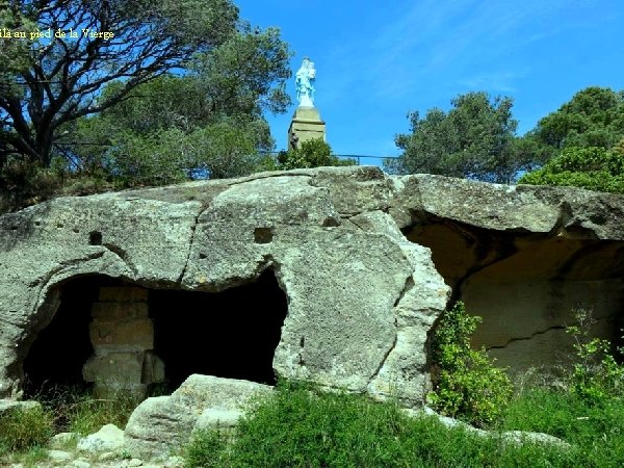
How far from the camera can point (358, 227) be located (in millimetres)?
6164

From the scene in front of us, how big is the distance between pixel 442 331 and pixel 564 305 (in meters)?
2.80

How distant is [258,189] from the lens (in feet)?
20.1

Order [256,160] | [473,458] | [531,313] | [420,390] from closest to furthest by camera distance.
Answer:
1. [473,458]
2. [420,390]
3. [531,313]
4. [256,160]

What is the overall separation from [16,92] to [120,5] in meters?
2.76

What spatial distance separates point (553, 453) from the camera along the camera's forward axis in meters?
4.12

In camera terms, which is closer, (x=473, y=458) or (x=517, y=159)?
(x=473, y=458)

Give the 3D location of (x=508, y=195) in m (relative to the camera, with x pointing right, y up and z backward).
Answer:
(2.06, 0.41, -6.94)

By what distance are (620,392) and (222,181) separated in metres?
4.57

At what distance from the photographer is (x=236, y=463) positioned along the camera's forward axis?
4085 mm

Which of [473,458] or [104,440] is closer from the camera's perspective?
[473,458]

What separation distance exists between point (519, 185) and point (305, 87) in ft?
40.0

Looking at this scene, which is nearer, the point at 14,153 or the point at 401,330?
the point at 401,330

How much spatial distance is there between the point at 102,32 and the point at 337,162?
540 centimetres

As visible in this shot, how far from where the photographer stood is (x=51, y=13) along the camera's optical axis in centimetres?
1202

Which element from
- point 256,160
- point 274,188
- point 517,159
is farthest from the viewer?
point 517,159

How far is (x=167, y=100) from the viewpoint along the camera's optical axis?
15489 millimetres

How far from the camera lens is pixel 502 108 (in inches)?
977

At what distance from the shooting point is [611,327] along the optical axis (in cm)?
825

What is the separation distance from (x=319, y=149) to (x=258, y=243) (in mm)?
7967

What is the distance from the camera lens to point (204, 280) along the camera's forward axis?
18.9ft

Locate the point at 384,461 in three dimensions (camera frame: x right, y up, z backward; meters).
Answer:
(0.44, -1.39, -4.02)

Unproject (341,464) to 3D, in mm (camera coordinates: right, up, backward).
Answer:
(179, -1394, -3958)
